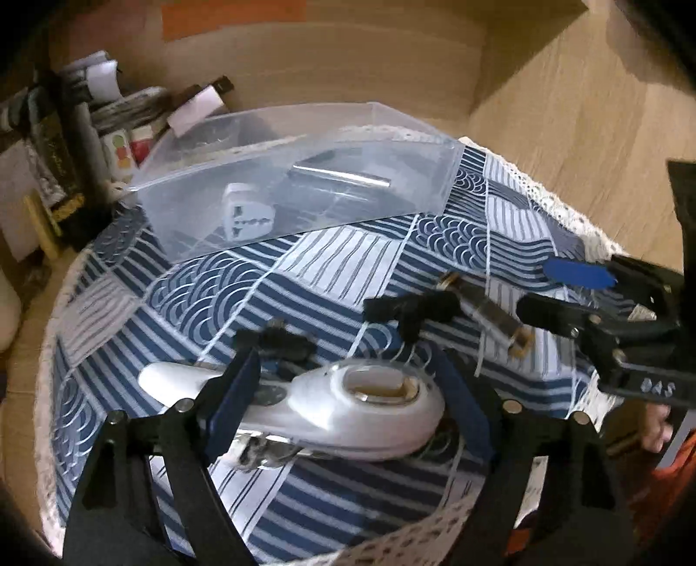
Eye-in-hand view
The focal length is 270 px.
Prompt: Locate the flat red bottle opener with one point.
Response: I can't spot any flat red bottle opener.

